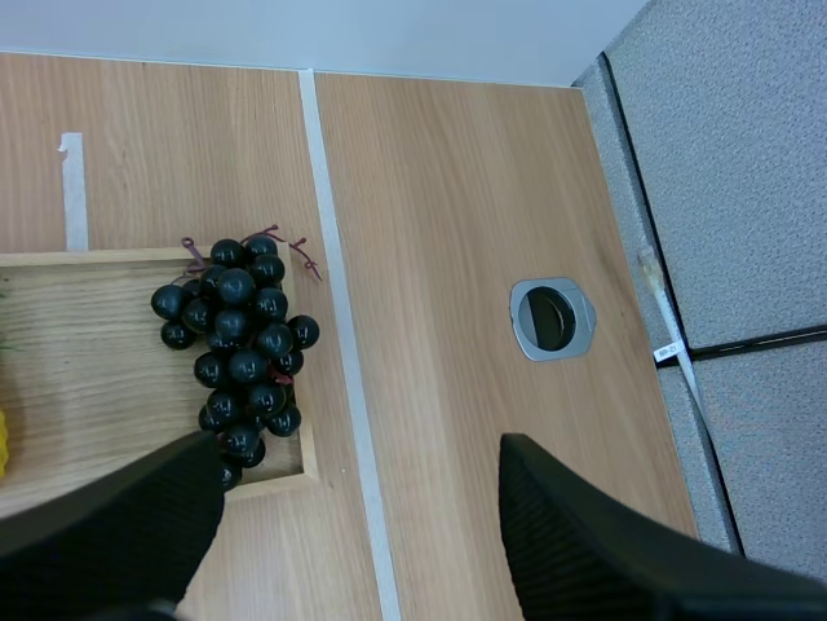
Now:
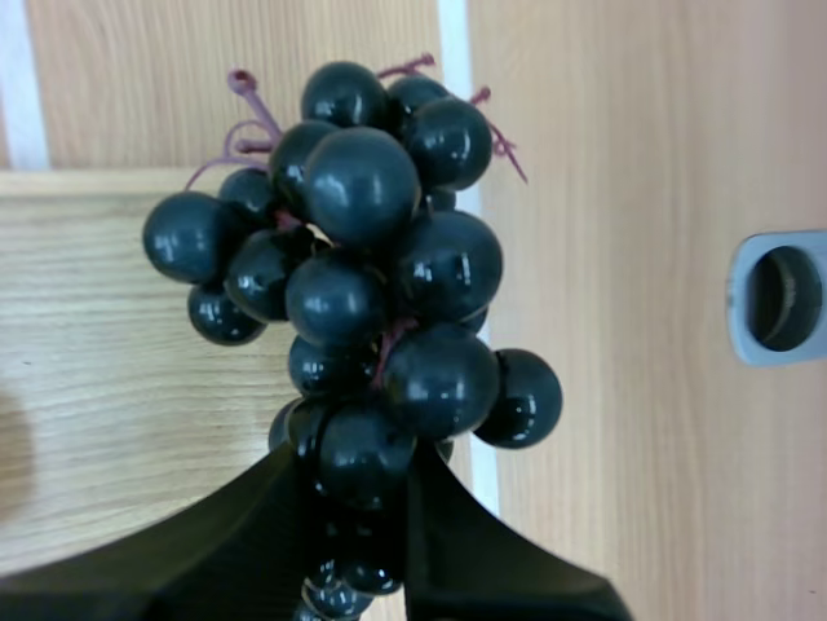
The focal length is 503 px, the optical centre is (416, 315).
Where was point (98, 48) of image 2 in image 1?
[123, 194]
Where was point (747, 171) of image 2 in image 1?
[508, 244]
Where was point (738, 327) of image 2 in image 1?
[520, 336]
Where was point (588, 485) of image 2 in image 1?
[435, 443]
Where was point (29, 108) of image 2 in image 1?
[82, 224]
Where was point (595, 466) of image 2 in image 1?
[438, 429]
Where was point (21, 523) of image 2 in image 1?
[51, 466]
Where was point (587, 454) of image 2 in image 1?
[431, 421]
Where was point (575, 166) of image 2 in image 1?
[400, 245]
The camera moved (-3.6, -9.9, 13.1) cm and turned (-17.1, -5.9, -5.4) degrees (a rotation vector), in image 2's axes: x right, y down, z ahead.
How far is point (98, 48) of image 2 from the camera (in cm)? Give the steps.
Match in image 1: (123, 194)
Lens distortion: small
With the camera's turn undone = (123, 194) rotated by (17.1, 5.9, 5.4) degrees = (176, 1)
Parallax in x = 176 - 98 = 78 px
Pixels from centre = 176 - 416 = -240 px
Depth = (focal length * move right - pixels from centre * move ahead) / parallax = (503 * (-3.6) - (-240) * 13.1) / 78 = (-1810.8 - (-3144)) / 78 = 1333.2 / 78 = 17.1 cm
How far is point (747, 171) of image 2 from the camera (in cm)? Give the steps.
Match in image 1: (508, 244)
Lens distortion: small
With the camera's turn undone = (508, 244) rotated by (17.1, 5.9, 5.4) degrees = (589, 88)
Parallax in x = 589 - 747 = -158 px
Pixels from centre = 589 - 416 = 173 px
Depth = (focal length * move right - pixels from centre * move ahead) / parallax = (503 * (-3.6) - 173 * 13.1) / (-158) = (-1810.8 - 2266.3) / (-158) = -4077.1 / (-158) = 25.8 cm
